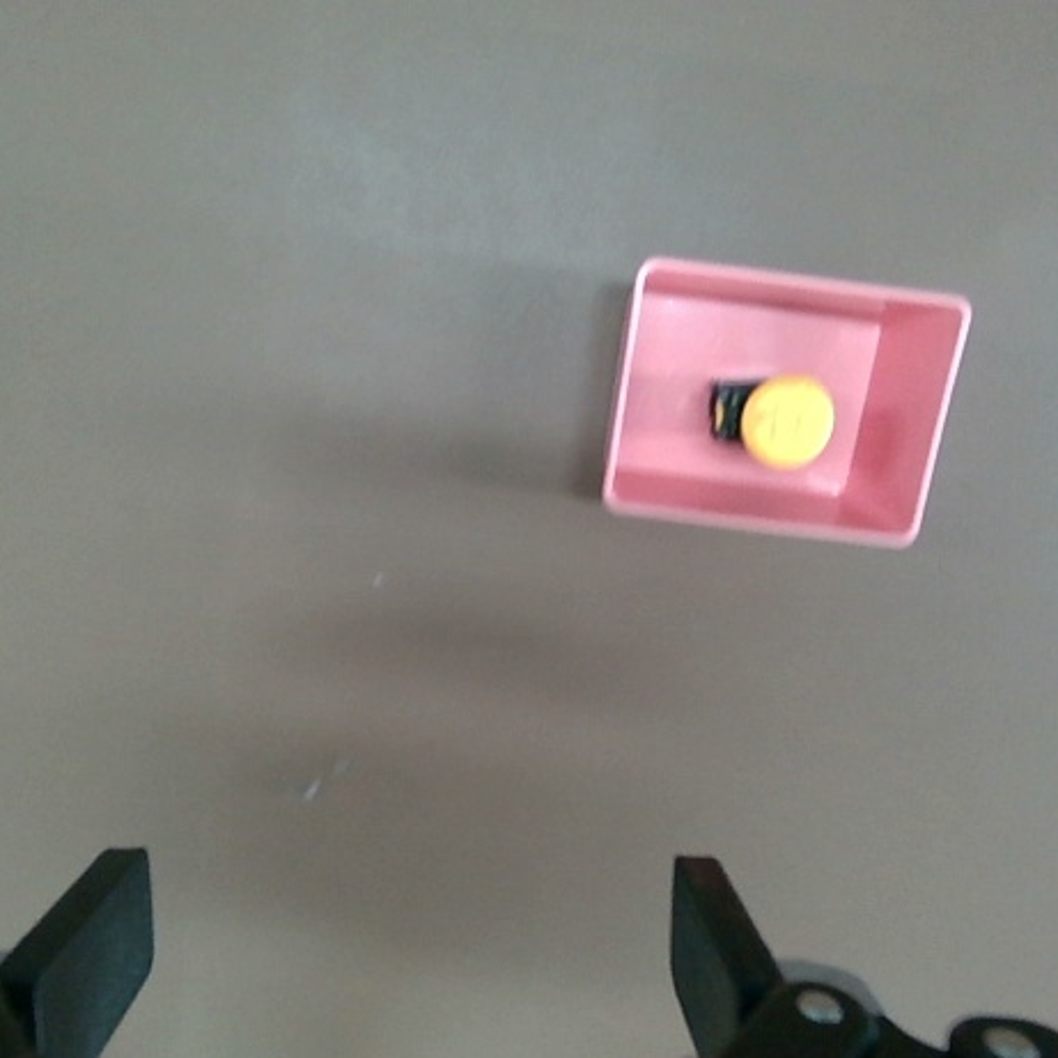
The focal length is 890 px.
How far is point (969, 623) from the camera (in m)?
0.483
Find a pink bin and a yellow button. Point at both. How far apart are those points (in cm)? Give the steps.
Pink bin: pixel (882, 345), depth ≈ 44.2 cm
Yellow button: pixel (790, 411), depth ≈ 37.6 cm
Offset in the image plane ≈ 8.3 cm
Depth offset = 44.2 − 37.6 = 6.6 cm
Straight-line distance = √(offset in the image plane² + depth offset²) = √(8.3² + 6.6²) = 10.6 cm
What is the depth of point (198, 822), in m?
0.520
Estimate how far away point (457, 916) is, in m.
0.533
